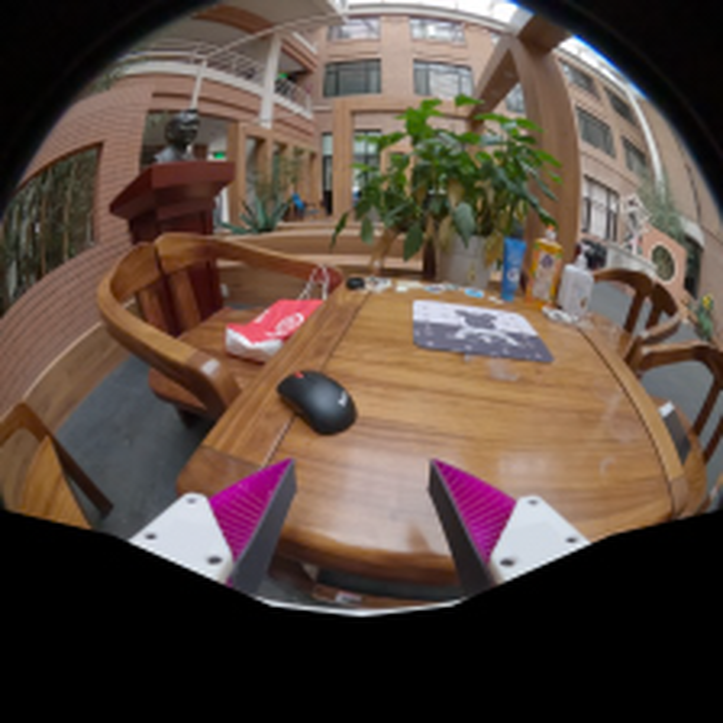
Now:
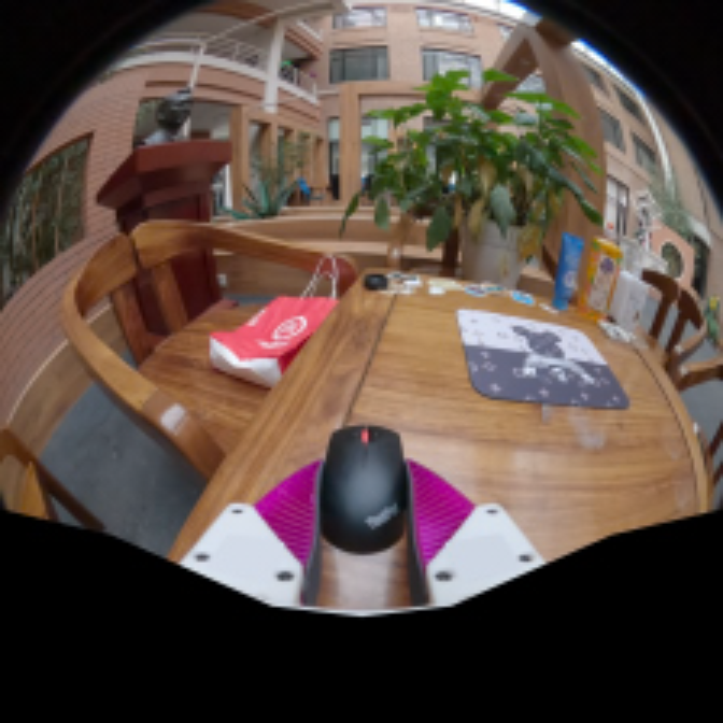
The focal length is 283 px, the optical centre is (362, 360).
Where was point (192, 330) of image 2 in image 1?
[205, 327]
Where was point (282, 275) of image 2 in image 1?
[279, 286]
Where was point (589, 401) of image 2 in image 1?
[509, 355]
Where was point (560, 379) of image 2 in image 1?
[485, 341]
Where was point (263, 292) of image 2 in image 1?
[261, 300]
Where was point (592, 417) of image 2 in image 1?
[509, 364]
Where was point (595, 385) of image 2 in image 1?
[519, 347]
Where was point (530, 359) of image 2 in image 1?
[463, 330]
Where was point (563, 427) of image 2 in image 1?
[480, 367]
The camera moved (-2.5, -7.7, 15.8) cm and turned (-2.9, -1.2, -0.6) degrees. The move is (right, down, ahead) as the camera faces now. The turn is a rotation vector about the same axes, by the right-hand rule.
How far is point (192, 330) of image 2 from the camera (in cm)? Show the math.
In image 1: (205, 327)
Lens distortion: too large to triangulate
Depth ~ 74.3 cm
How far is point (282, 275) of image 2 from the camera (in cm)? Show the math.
In image 1: (279, 286)
Lens distortion: small
With the camera's turn undone = (279, 286) rotated by (2.9, 1.2, 0.6) degrees = (285, 270)
Disparity in y = 270 - 275 = -5 px, too small to triangulate
Depth ~ 173.4 cm
